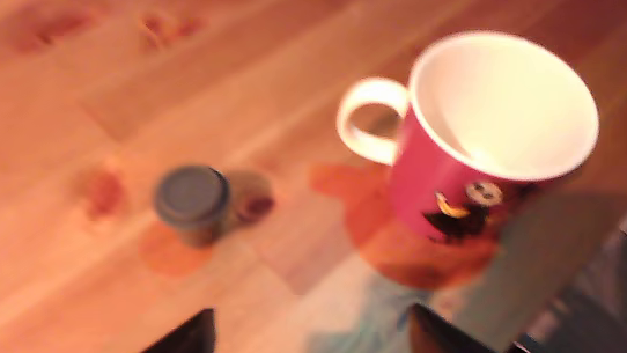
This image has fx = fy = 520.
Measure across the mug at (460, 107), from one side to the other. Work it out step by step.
Actual span ~ 8.0 cm
Edge pixels: (421, 53), (526, 197)
Span in the image = sqrt((526 - 421)**2 + (197 - 53)**2) = 178 px
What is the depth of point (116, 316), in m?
0.26
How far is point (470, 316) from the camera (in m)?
0.27
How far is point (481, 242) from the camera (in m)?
0.29
